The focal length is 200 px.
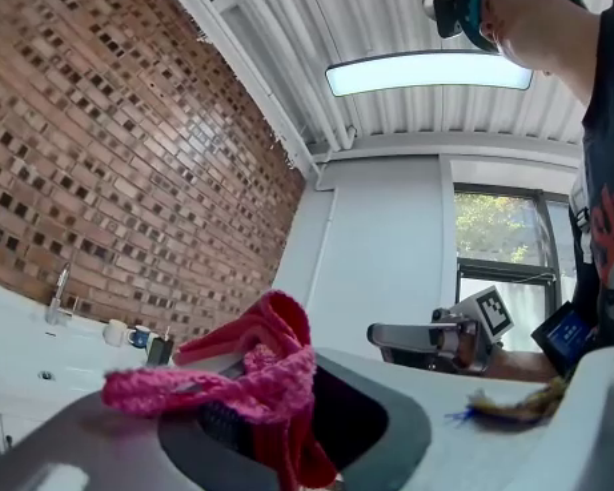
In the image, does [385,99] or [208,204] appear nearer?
[208,204]

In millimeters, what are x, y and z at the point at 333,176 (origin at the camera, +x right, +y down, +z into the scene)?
(269, -701, 1959)

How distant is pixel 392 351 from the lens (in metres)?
0.21

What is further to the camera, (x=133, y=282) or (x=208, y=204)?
(x=208, y=204)

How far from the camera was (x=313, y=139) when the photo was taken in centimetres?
207.6

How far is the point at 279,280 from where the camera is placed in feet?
5.63

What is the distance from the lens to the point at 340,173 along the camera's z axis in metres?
1.93

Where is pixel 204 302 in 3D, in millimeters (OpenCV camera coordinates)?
(-633, 354, 1136)

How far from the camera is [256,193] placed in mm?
1462

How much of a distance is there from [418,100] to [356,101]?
0.54 metres

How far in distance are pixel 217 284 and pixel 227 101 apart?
1.20m

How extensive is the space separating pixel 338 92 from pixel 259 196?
0.92m

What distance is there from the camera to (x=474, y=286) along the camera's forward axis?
127.5 centimetres

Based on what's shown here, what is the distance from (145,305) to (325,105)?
181.3 cm

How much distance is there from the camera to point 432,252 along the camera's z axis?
126.7 cm

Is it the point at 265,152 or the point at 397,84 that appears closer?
the point at 397,84

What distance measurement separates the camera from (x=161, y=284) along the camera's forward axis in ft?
2.94
